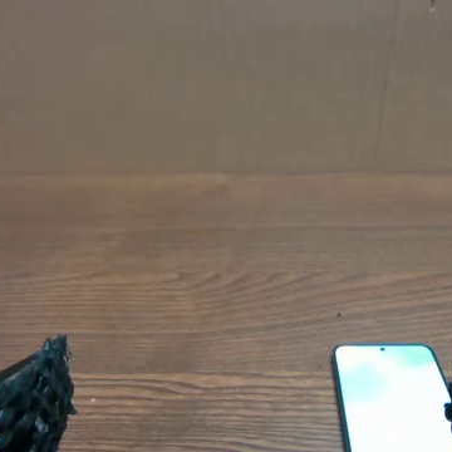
Depth aside, aligning with the phone at (389, 378) needs a move of 8.7 centimetres right and 15.0 centimetres down.
Depth-wise, along the approach, the phone at (389, 378) lies in front of the fingers by 14.0 centimetres.
